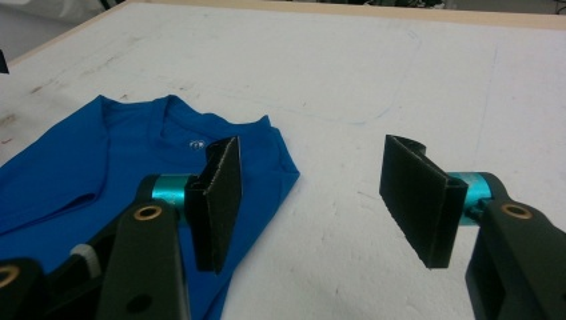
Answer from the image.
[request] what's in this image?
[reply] A robot gripper with two black fingers is open over a white tabletop with a blue garment lying on it.
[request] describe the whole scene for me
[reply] The view looks out between two open black gripper pads with teal parts behind them. A blue garment lies on the left of a white, slightly scuffed table, and the right side of the tabletop is mostly bare. The table has a light wood-coloured edge at the back.
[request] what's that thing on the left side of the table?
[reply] It's a piece of blue fabric that looks like a shirt.
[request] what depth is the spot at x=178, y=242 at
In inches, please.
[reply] around 2.4 inches
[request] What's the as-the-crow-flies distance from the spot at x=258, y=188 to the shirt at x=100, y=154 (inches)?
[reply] around 7.0 inches
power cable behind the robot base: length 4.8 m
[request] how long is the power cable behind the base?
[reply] The power cable is 4.8 m long.
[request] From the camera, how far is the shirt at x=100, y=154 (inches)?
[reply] around 11.1 inches
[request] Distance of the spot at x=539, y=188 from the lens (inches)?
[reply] around 7.3 inches
